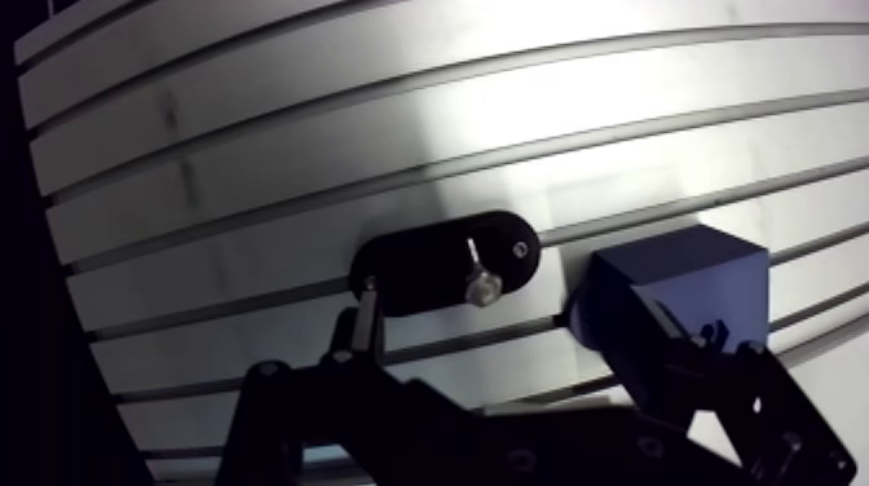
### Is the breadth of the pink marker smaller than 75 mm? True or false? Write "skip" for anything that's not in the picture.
skip

### At which pixel can you see the blue block, and how far away, in millimeters? Write "skip" for anything that's not in the picture.
(679, 291), 202 mm

### Give a pixel on a black oval holder, and its distance along the optical axis in millimeters. Write "skip" for anything that's not in the picture.
(414, 274), 261 mm

